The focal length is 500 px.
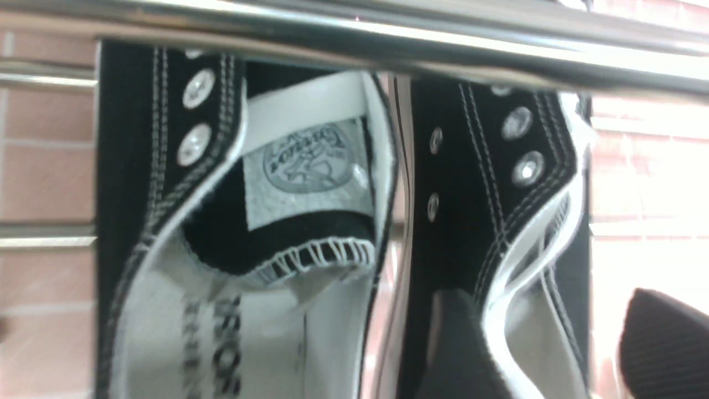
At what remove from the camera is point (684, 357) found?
0.10 m

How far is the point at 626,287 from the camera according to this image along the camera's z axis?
0.34 metres

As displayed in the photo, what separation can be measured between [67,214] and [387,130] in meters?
0.18

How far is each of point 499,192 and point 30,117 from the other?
22.4 cm

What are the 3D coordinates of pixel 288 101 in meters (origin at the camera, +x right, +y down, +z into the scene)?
(-0.018, -0.027, 0.131)

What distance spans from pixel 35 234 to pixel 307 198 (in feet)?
0.55

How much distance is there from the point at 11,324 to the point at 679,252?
40.6cm

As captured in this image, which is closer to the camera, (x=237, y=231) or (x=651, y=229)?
(x=237, y=231)

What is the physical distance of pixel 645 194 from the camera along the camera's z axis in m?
0.36

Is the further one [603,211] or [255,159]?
[603,211]

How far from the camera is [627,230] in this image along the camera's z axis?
1.139ft

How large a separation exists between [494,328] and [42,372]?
0.661 ft

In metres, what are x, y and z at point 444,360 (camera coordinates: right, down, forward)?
(0.016, 0.028, 0.090)

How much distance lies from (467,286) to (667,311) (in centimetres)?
4.6

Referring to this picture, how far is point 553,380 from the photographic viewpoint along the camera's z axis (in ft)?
0.46

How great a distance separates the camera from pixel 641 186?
1.188 feet

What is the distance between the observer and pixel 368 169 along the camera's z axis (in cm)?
13.5

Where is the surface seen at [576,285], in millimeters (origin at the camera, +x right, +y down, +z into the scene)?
(65, 24, 149)

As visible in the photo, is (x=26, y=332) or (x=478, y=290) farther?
(x=26, y=332)

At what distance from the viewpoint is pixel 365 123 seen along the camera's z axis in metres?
0.14

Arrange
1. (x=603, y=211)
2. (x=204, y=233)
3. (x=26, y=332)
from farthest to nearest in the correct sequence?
(x=603, y=211), (x=26, y=332), (x=204, y=233)

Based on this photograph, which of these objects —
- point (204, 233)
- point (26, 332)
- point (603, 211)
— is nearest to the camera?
point (204, 233)

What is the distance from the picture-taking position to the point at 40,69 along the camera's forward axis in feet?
0.76
